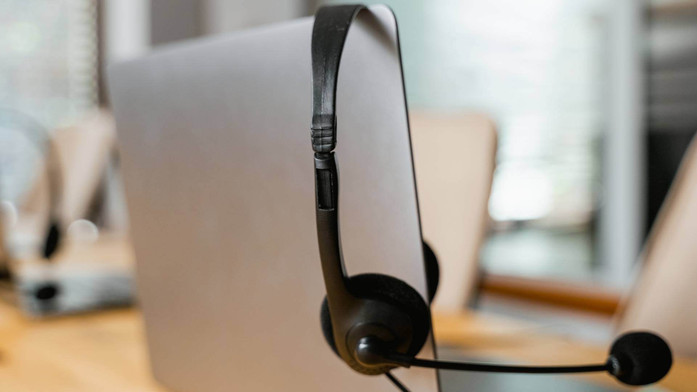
**Question:** Let me know the depth of the headset headband located at [328, 71]. No need to be exact. Answer in a sentence.
**Answer:** Its depth is about 47 cm.

**Question:** Give an estimate of the distance between the headset headband located at [328, 71] and the headset ear cup located at [391, 297]. No need to be exact. Answer in a sentence.
**Answer:** I get 11 cm.

**Question:** Need to know how long the black headset located at [389, 301] is before moving on. No need to be exact. Tell me briefly.
**Answer:** close to 22 cm

**Question:** teleop here, will the foam microphone windscreen located at [641, 358] fit between the pads at 1 cm open? (Y/N)
**Answer:** N

**Question:** Find the true width of the headset ear cup located at [391, 297]. No need to be exact. Tell me briefly.
**Answer:** About 5 cm across.

**Question:** how far is it the black headset located at [389, 301] to the foam microphone windscreen located at [641, 358]
No need to be exact. Tell me briefly.
**Answer:** 12 cm

